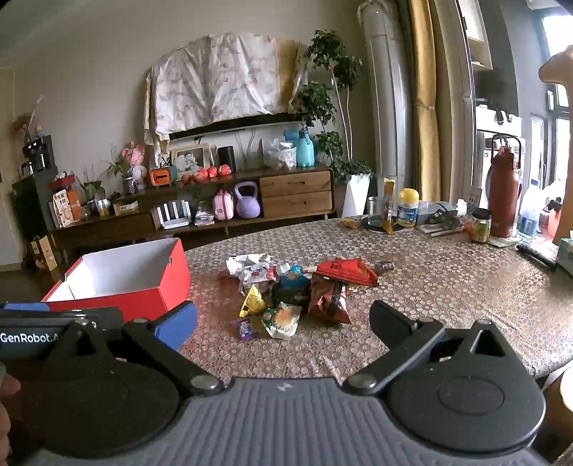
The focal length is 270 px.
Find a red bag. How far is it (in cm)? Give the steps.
Pixel: (345, 270)
Opposite edges: (319, 263), (377, 276)
Size in the image = √((377 − 319)² + (276 − 263)²) = 59 px
Physical size ≈ 10.5 cm
Depth = focal length × physical size / size in the image = 270 × 10.5 / 59 = 48.1 cm
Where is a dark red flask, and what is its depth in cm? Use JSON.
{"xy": [503, 193], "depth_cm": 57.1}
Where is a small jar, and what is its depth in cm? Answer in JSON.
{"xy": [480, 225], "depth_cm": 58.5}
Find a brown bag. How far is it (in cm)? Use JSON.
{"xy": [328, 301], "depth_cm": 41.5}
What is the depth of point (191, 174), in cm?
188.8
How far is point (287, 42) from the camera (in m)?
1.661
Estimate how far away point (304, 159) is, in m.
1.903
